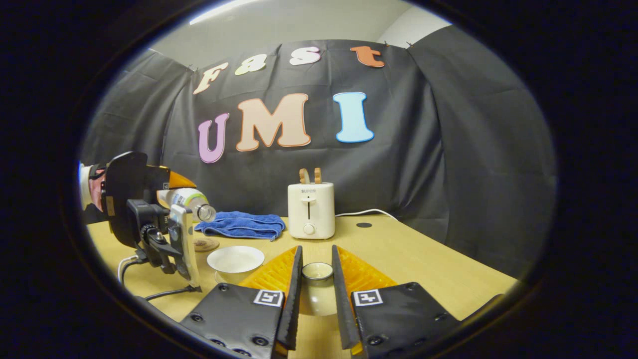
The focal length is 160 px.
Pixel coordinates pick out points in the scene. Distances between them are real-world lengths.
Checking: how far is the point at 285,104 from the point at 311,256? Use a full sentence.
Answer:
As the crow flies, the point at 285,104 to the point at 311,256 is 77.0cm.
Checking: how far is the point at 352,163 from the point at 242,101? Use a full sentence.
Answer:
As the crow flies, the point at 352,163 to the point at 242,101 is 72.2cm.
Checking: how far is the point at 412,196 from the point at 405,97? Use a full sentence.
Answer:
As the crow flies, the point at 412,196 to the point at 405,97 is 53.4cm.
Estimate depth: the point at 422,229. Use a full sentence.
Answer:
The point at 422,229 sits 61.1cm from the camera.
